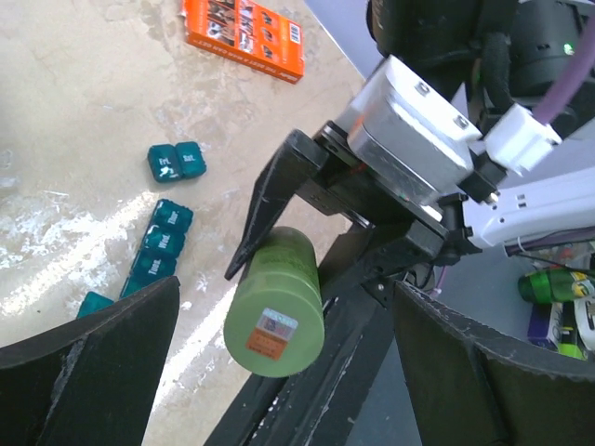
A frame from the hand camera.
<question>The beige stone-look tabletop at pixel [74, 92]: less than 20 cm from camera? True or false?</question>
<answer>false</answer>
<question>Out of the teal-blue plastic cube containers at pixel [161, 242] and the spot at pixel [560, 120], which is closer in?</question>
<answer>the spot at pixel [560, 120]</answer>
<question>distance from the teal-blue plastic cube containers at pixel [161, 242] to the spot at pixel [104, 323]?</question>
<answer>about 29.2 cm</answer>
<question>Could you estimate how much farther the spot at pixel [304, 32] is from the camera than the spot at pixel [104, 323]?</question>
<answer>about 52.7 cm</answer>
